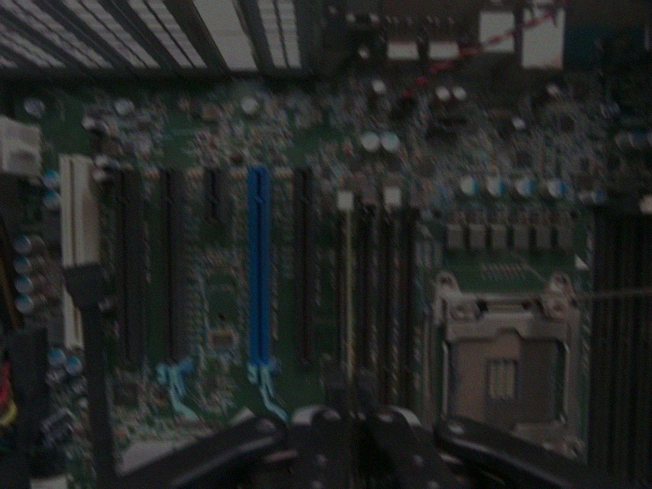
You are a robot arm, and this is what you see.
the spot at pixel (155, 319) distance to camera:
192 mm
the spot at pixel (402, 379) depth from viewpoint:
192 mm
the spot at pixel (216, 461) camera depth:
87 mm
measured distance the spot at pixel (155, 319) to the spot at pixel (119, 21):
125 mm
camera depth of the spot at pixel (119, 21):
136 mm
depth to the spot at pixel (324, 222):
191 mm
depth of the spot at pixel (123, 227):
183 mm
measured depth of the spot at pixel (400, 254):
191 mm
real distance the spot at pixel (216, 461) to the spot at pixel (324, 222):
122 mm
